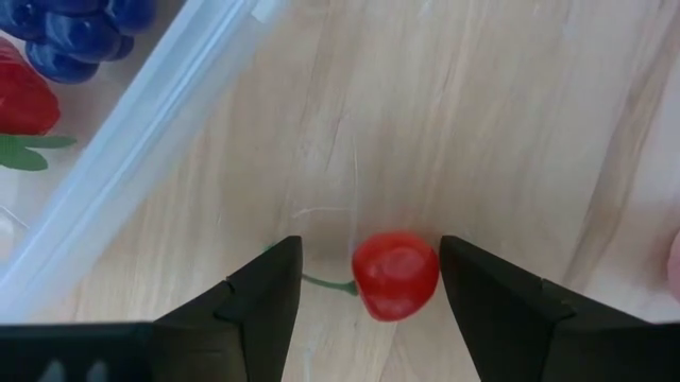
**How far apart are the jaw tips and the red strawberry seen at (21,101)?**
0.111 m

